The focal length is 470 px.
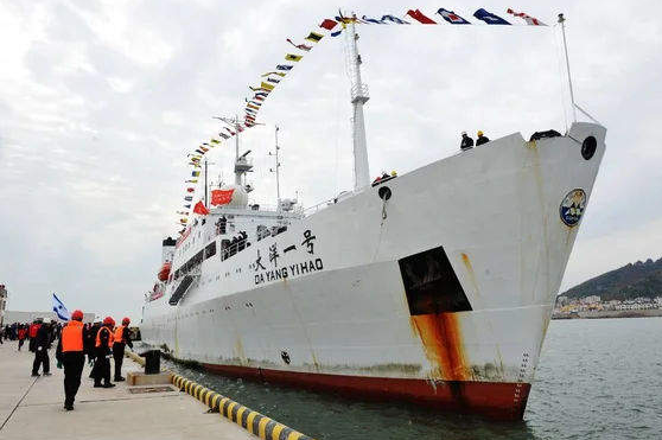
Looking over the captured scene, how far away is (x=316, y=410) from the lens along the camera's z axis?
30.5 feet

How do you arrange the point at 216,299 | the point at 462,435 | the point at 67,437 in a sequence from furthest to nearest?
the point at 216,299 → the point at 462,435 → the point at 67,437

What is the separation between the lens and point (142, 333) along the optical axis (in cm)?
3544

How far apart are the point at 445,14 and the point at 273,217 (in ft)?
37.9

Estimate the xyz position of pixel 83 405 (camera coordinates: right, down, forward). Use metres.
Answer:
(-4.05, 3.03, 7.69)

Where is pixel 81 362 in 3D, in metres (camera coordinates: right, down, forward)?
(-3.85, 2.19, 7.22)

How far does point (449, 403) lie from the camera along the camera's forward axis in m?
8.34

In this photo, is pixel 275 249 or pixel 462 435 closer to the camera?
pixel 462 435

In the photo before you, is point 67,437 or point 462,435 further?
point 462,435

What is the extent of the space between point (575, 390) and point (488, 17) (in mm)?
10164

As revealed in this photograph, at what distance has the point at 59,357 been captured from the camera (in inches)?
398

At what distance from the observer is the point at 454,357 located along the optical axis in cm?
828

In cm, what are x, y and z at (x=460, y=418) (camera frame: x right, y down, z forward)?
(221, 338, 806)

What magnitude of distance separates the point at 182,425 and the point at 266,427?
1.50 m

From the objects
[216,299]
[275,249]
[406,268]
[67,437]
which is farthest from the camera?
[216,299]

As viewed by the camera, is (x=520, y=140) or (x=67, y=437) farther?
(x=520, y=140)

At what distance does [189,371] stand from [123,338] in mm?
7763

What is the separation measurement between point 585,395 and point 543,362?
9.77m

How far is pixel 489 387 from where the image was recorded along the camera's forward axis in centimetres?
795

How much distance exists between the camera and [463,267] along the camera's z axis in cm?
820

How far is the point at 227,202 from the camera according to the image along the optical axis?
18.6 meters

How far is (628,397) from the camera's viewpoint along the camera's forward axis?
11731mm

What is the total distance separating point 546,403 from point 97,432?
9424 millimetres
